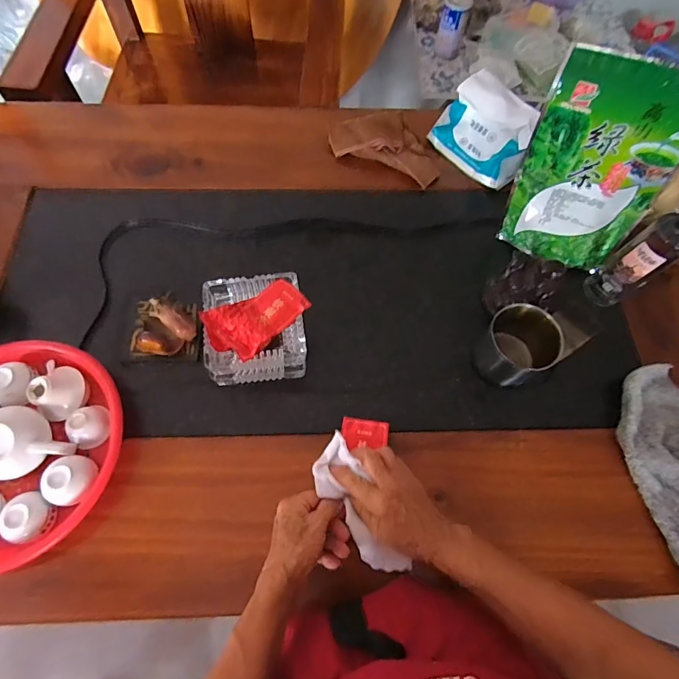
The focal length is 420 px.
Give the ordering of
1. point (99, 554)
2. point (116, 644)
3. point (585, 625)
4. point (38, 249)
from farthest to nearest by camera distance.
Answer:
1. point (116, 644)
2. point (38, 249)
3. point (99, 554)
4. point (585, 625)

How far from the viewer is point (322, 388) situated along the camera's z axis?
1.820ft

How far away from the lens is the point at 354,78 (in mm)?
1472

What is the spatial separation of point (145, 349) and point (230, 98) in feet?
3.699

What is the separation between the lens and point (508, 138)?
644 mm

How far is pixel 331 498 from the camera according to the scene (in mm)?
457

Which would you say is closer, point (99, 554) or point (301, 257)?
point (99, 554)

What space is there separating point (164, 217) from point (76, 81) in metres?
1.254

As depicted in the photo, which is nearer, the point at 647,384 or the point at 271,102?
the point at 647,384

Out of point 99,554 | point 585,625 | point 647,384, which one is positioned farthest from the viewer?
point 647,384

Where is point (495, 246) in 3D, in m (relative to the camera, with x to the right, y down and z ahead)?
(0.246, -0.147, 0.657)

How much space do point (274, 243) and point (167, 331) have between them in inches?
8.34

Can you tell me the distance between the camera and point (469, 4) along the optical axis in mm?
990

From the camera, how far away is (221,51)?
125.1 cm

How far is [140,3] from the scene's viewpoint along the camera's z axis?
4.339 ft

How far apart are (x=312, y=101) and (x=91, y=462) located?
78.0 cm

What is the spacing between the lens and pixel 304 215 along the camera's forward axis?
67.6 cm

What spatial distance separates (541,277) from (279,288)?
335mm

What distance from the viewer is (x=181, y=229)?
2.128 ft

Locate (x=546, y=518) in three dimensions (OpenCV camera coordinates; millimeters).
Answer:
(247, 213, 497)

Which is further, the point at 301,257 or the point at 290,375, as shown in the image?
the point at 301,257

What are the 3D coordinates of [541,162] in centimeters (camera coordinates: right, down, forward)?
(27.9, -24.5, 57.6)

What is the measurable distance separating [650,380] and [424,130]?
521mm
